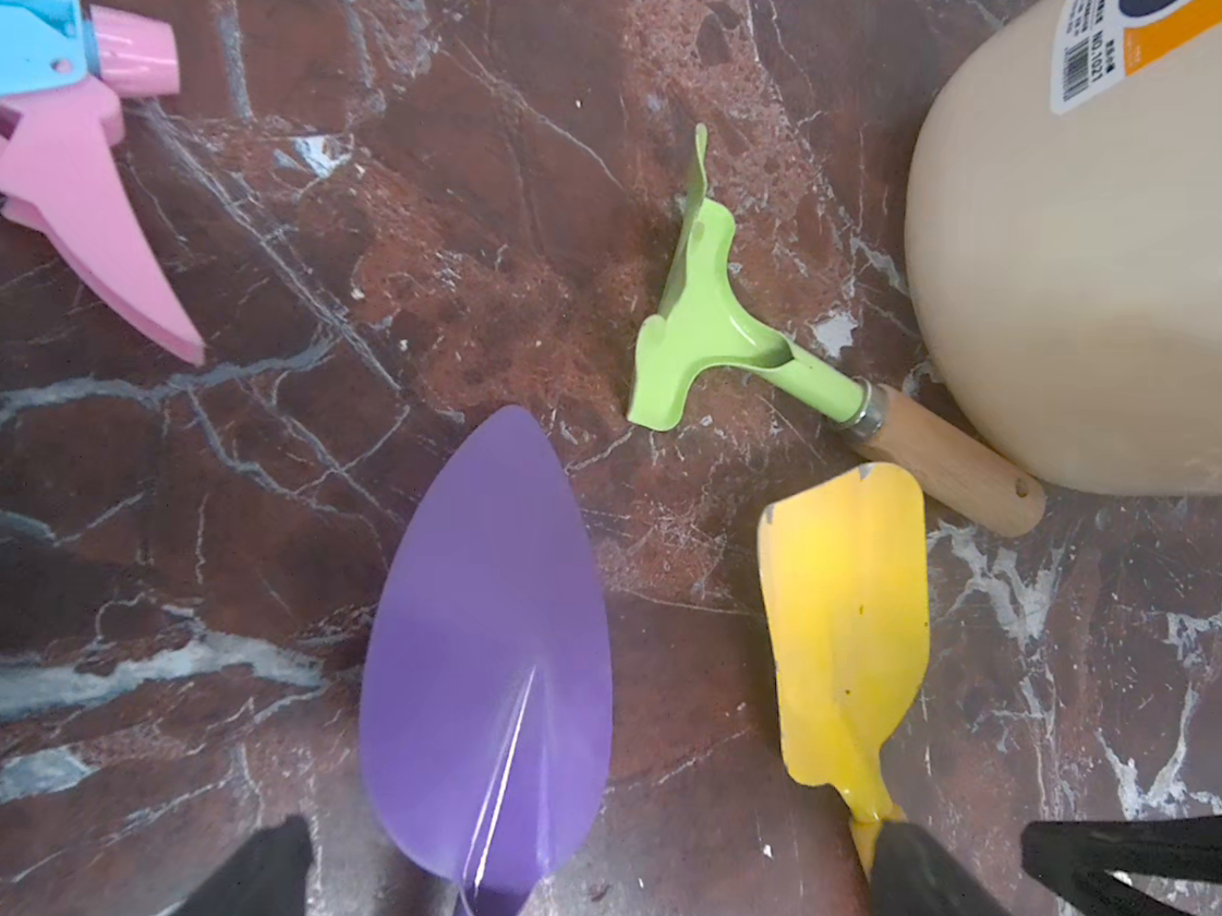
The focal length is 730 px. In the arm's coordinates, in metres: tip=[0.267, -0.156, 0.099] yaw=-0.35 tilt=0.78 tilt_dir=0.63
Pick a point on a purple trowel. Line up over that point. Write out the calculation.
Purple trowel: at (484, 712)
Where the gripper would land: (439, 759)
Gap right in the image ≈ 0.010 m
Gap up in the image ≈ 0.007 m
Image right, in the arm's axes = (cos(yaw), sin(yaw)) = (cos(-0.35), sin(-0.35)) = (0.939, -0.343)
Image up, in the arm's axes = (-sin(yaw), cos(yaw)) = (0.343, 0.939)
Move = gap right * image right + gap up * image up = 0.010 * (0.939, -0.343) + 0.007 * (0.343, 0.939) = (0.012, 0.003) m
Target = tip + move = (0.267, -0.156) + (0.012, 0.003) = (0.279, -0.153) m
Distance to move = sqrt(0.012^2 + 0.003^2) = 0.012 m
Lined up to begin with (within 0.02 m)? 0.012 < 0.02, so yes
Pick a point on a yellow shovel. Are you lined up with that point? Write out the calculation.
Yellow shovel: at (841, 540)
Where the gripper would land: (439, 759)
Gap right in the image ≈ 0.129 m
Gap up in the image ≈ 0.043 m
Image right, in the arm's axes = (cos(yaw), sin(yaw)) = (cos(-0.35), sin(-0.35)) = (0.939, -0.343)
Image up, in the arm's axes = (-sin(yaw), cos(yaw)) = (0.343, 0.939)
Move = gap right * image right + gap up * image up = 0.129 * (0.939, -0.343) + 0.043 * (0.343, 0.939) = (0.136, -0.004) m
Target = tip + move = (0.267, -0.156) + (0.136, -0.004) = (0.403, -0.160) m
Distance to move = sqrt(0.136^2 + (-0.004)^2) = 0.136 m
Lined up (within 0.02 m)? 0.136 >= 0.02, so no
